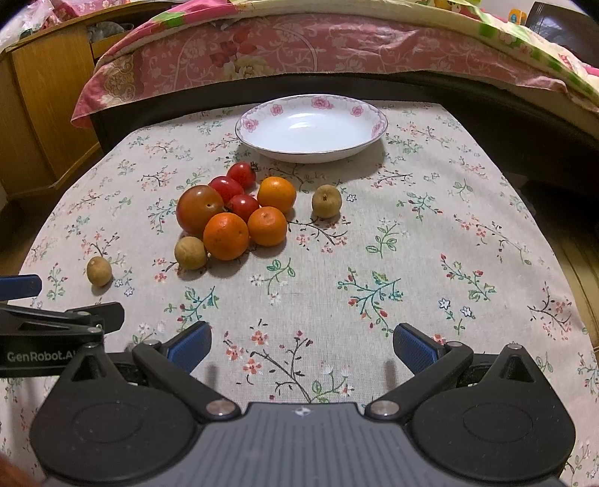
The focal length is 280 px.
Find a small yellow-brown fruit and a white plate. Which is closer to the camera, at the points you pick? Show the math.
Small yellow-brown fruit: pixel (190, 252), depth: about 19.5 cm
White plate: pixel (304, 129), depth: about 33.2 cm
Comparison: 19.5 < 33.2
Answer: small yellow-brown fruit
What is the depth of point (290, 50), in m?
0.343
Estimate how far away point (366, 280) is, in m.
0.195
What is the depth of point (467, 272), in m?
0.190
